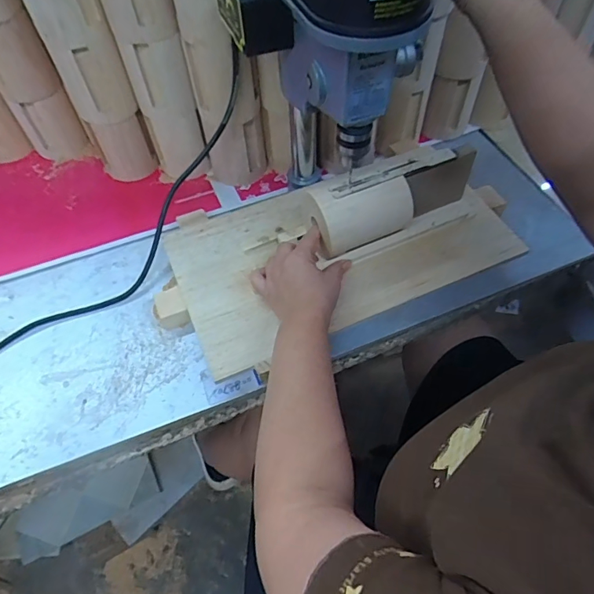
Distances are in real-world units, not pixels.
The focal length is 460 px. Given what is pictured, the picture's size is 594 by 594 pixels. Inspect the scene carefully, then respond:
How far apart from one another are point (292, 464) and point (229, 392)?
6.87 inches

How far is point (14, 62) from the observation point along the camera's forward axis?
0.566 meters

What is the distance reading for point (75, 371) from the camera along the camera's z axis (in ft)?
1.640

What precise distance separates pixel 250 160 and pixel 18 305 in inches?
13.70

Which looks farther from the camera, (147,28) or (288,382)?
(147,28)

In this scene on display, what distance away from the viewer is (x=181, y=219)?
58.9 cm

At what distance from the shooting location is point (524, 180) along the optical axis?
25.64 inches

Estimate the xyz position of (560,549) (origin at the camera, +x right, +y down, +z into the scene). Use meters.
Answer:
(0.094, 0.090, 0.163)

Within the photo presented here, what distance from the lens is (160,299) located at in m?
0.517

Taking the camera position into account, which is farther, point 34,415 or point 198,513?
point 198,513

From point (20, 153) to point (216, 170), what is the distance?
0.307 m

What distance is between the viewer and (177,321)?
0.525 m

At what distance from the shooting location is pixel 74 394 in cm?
48.5

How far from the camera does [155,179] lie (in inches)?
26.26

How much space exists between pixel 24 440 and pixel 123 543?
0.616 metres

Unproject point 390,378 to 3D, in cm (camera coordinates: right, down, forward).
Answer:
(23.4, 20.5, 114.8)

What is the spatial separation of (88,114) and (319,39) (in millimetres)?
366

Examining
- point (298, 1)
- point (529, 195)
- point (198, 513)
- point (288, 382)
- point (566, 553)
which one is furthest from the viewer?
point (198, 513)

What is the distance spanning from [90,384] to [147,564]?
70.6 cm

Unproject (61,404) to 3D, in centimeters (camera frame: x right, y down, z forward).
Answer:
(-24.6, 11.3, 47.9)

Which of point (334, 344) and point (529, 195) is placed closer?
point (334, 344)

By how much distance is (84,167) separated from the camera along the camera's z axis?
66.5cm

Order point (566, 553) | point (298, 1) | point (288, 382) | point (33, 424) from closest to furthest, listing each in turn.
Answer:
1. point (566, 553)
2. point (298, 1)
3. point (288, 382)
4. point (33, 424)
